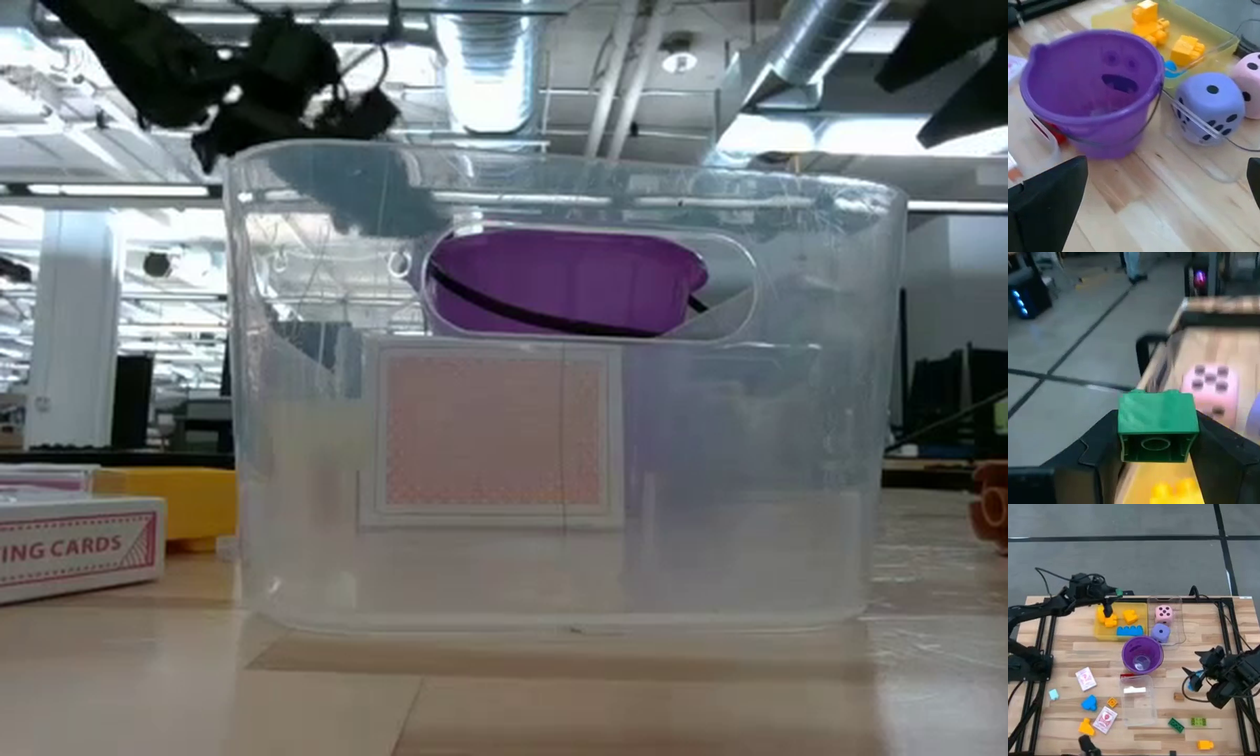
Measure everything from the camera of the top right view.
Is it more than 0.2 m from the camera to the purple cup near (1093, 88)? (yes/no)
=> Yes
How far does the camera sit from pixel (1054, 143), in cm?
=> 28.0 cm
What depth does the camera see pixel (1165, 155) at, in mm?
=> 348 mm
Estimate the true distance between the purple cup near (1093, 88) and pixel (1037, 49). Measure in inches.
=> 4.2 in
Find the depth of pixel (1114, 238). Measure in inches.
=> 11.0 in
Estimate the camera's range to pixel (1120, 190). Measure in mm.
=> 318 mm
